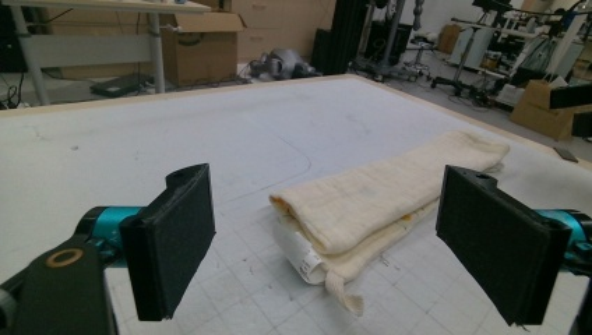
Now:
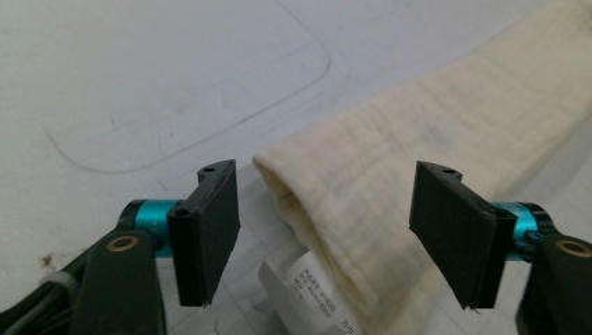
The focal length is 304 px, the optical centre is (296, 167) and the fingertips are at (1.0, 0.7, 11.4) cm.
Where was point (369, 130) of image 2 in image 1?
[329, 186]
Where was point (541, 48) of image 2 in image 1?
[435, 153]
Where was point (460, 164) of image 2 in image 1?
[378, 200]
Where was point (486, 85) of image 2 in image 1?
[397, 168]
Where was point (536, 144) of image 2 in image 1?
[422, 191]
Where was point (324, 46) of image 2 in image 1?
[307, 157]
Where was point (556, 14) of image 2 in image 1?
[447, 138]
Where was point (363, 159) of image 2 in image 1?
[325, 197]
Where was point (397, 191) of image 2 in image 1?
[345, 212]
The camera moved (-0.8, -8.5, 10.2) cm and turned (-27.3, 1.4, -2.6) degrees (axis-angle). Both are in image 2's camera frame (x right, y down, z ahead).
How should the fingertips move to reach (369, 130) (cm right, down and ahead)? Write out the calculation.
Same point in image 1: (329, 186)
Lens distortion: small
Corrected for the turn = (329, 186) rotated by (27.3, -1.4, 2.6) degrees = (327, 35)
Shift in y = 35 − 130 = -95 px
Pixels from centre = 35 − 167 = -132 px
Depth = (focal length × move down − pixels from centre × move ahead) / shift = (304 × (-8.5) − (-132) × 10.2) / (-95) = (-2584 − (-1346.4)) / (-95) = -1237.6 / (-95) = 13.0 cm
Right of the camera = (x − centre x) × depth / focal length = (369 − 296) × 13.0 / 304 = 3.1 cm
Down from the camera = (y − centre y) × depth / focal length = (130 − 167) × 13.0 / 304 = -1.6 cm
Offset = (right, down, depth) − fingertips = (3.1, -1.6, 13.0) − (1.0, 0.7, 11.4) = (2.1, -2.3, 1.6) cm
Between the fingers? no
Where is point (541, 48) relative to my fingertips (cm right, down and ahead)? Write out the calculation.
Same point in image 1: (435, 153)
Lens distortion: small
Corrected for the turn = (435, 153) rotated by (27.3, -1.4, 2.6) degrees = (450, 1)
Shift in x = 450 − 541 = -91 px
Pixels from centre = 450 − 296 = 154 px
Depth = (focal length × move right − pixels from centre × move ahead) / shift = (304 × (-0.8) − 154 × 10.2) / (-91) = (-243.2 − 1570.8) / (-91) = -1814 / (-91) = 19.9 cm
Right of the camera ≈ 16.2 cm
Down from the camera ≈ -7.9 cm
Offset = (right, down, depth) − fingertips = (16.2, -7.9, 19.9) − (1.0, 0.7, 11.4) = (15.2, -8.6, 8.5) cm
Between the fingers? no
